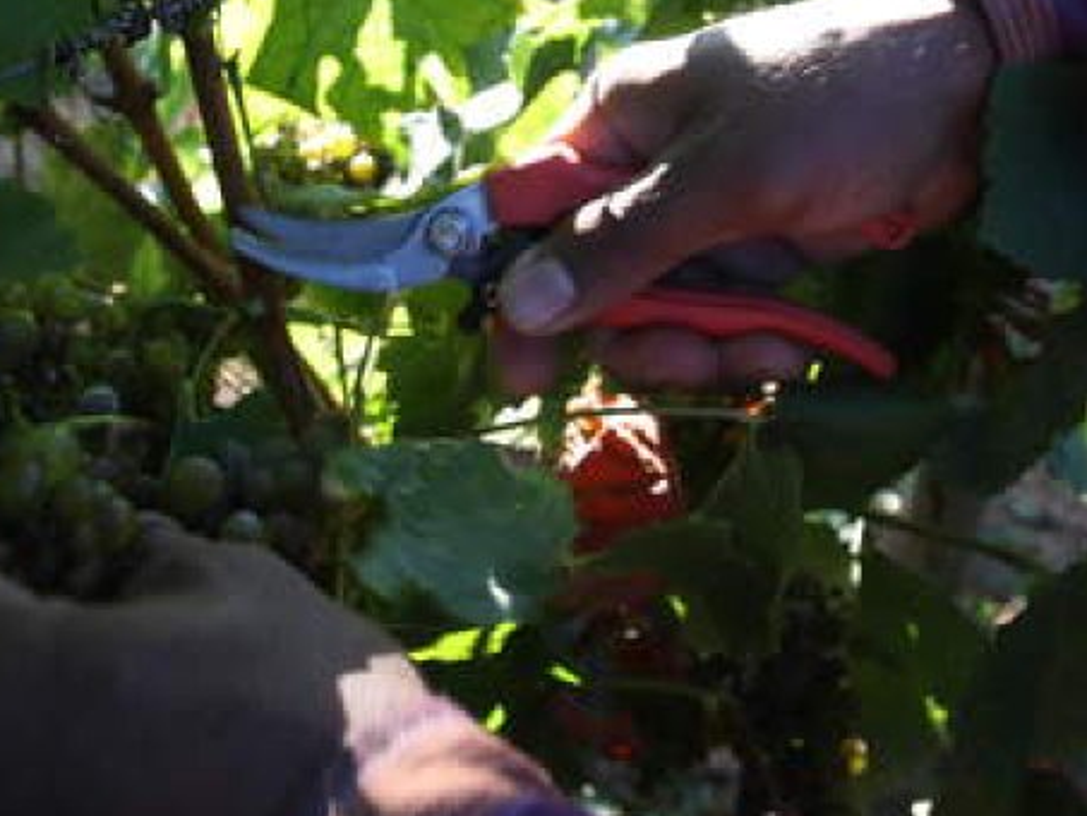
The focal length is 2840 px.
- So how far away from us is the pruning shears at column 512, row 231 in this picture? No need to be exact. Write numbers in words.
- eighty-three centimetres
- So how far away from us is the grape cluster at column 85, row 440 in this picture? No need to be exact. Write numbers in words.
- seventy centimetres
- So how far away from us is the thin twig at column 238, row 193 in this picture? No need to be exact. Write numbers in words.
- eighty centimetres
